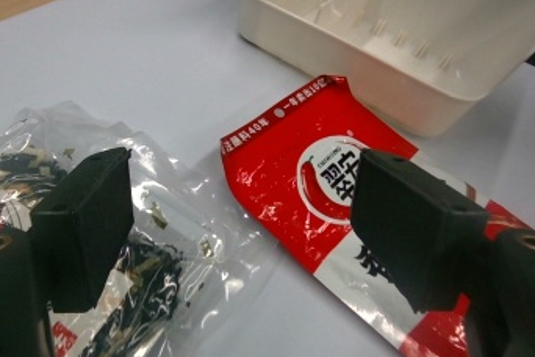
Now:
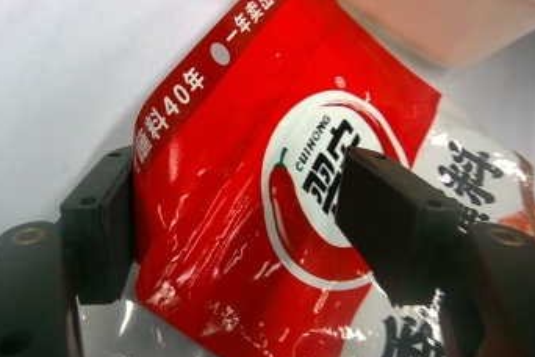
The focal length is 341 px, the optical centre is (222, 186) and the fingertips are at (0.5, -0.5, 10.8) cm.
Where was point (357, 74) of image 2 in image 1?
[361, 130]
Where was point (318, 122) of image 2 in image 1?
[333, 149]
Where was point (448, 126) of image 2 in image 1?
[419, 163]
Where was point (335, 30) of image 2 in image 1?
[350, 109]
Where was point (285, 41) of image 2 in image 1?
[318, 110]
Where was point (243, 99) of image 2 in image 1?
[290, 132]
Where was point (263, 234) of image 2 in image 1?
[295, 188]
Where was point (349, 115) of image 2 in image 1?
[353, 149]
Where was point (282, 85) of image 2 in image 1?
[313, 129]
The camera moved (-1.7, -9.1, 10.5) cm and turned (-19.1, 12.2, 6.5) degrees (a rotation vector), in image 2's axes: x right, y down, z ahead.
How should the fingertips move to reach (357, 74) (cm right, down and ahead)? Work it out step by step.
Match in image 1: (361, 130)
Lens distortion: small
Corrected for the turn = (361, 130) rotated by (19.1, -12.2, -6.5) degrees = (279, -4)
Parallax in x = 279 - 357 = -78 px
Pixels from centre = 279 - 222 = 57 px
Depth = (focal length × move right - pixels from centre × move ahead) / parallax = (341 × (-1.7) - 57 × 10.5) / (-78) = (-579.7 - 598.5) / (-78) = -1178.2 / (-78) = 15.1 cm
Right of the camera = (x - centre x) × depth / focal length = (357 - 222) × 15.1 / 341 = 6.0 cm
Down from the camera = (y - centre y) × depth / focal length = (74 - 186) × 15.1 / 341 = -5.0 cm
Offset = (right, down, depth) - fingertips = (6.0, -5.0, 15.1) - (0.5, -0.5, 10.8) = (5.5, -4.5, 4.3) cm
Between the fingers? no
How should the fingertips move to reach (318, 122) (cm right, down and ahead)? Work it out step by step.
Match in image 1: (333, 149)
Lens distortion: small
Corrected for the turn = (333, 149) rotated by (19.1, -12.2, -6.5) degrees = (252, 20)
Parallax in y = 20 - 122 = -102 px
Pixels from centre = 20 - 186 = -166 px
Depth = (focal length × move down - pixels from centre × move ahead) / parallax = (341 × (-9.1) - (-166) × 10.5) / (-102) = (-3103.1 - (-1743)) / (-102) = -1360.1 / (-102) = 13.3 cm
Right of the camera = (x - centre x) × depth / focal length = (318 - 222) × 13.3 / 341 = 3.7 cm
Down from the camera = (y - centre y) × depth / focal length = (122 - 186) × 13.3 / 341 = -2.5 cm
Offset = (right, down, depth) - fingertips = (3.7, -2.5, 13.3) - (0.5, -0.5, 10.8) = (3.2, -2.0, 2.5) cm
Between the fingers? no
